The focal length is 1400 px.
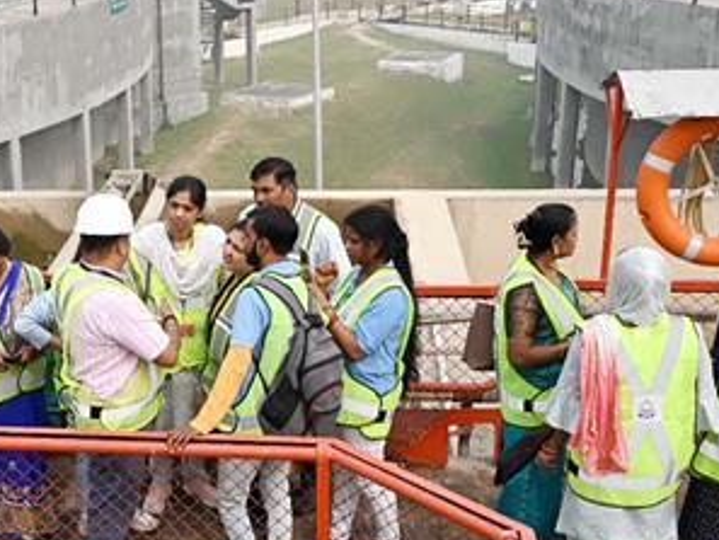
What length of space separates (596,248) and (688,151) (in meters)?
3.23

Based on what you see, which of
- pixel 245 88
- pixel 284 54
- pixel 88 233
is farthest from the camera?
pixel 284 54

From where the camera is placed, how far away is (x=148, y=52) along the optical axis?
108 feet

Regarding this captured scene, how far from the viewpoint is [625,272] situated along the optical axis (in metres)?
4.87

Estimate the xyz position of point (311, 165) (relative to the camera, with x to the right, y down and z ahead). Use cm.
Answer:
(-107, -222, 3050)

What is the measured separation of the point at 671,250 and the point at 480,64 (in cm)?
3799

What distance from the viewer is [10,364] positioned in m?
5.65

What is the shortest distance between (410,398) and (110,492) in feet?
7.68

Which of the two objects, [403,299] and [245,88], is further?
[245,88]

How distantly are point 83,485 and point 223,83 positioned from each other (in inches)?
1498

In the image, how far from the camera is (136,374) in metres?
5.33

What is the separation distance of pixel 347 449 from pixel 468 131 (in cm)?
3112

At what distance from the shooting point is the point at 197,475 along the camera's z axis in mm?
6124

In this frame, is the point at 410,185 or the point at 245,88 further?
the point at 245,88

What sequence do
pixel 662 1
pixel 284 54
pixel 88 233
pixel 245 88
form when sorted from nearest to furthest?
1. pixel 88 233
2. pixel 662 1
3. pixel 245 88
4. pixel 284 54

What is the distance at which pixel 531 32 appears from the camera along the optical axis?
48.4 meters

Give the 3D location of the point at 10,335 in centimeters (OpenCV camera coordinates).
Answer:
(-143, 26, 563)

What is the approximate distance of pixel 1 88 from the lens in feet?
80.6

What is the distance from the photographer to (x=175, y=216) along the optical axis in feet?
19.1

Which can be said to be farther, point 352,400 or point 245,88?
point 245,88

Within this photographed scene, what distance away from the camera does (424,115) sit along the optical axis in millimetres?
37113

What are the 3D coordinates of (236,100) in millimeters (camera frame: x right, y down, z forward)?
(-3339, -4535, 37999)

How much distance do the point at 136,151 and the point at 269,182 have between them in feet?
93.0
